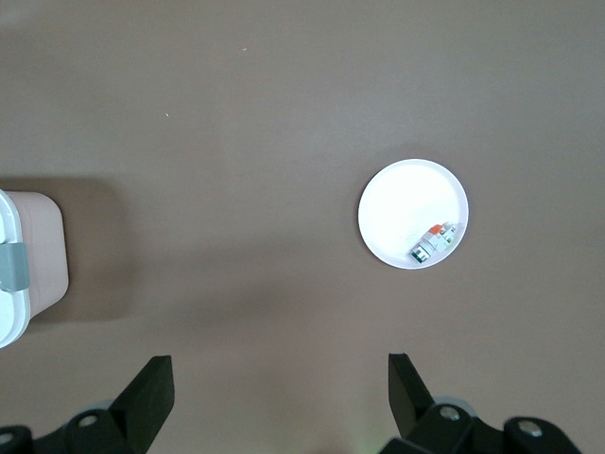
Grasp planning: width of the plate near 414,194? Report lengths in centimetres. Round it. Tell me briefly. In reality, the plate near 414,194 is 18 cm wide.
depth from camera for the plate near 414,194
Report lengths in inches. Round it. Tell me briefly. Relative to the camera, the plate near 414,194 sits at a depth of 24 in.
